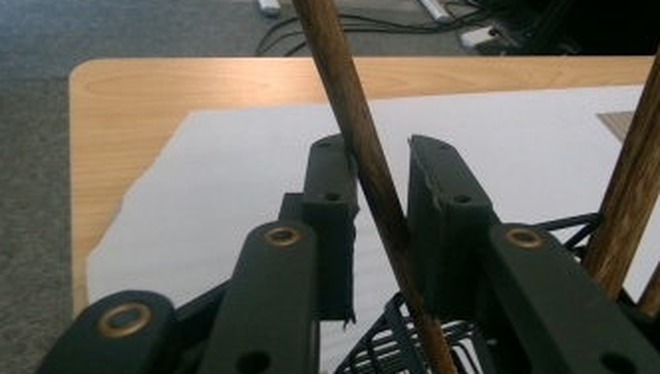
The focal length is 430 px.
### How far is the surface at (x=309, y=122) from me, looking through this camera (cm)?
33 cm.

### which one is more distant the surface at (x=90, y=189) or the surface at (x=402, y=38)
The surface at (x=402, y=38).

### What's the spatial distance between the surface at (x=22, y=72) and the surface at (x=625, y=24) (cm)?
185 cm.

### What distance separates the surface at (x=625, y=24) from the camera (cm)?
142 cm.

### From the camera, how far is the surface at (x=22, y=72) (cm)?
113 cm.

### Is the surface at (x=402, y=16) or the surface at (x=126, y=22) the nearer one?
The surface at (x=126, y=22).

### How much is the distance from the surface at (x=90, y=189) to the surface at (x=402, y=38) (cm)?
159 cm.

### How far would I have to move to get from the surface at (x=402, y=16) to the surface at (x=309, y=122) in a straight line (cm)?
164 cm.

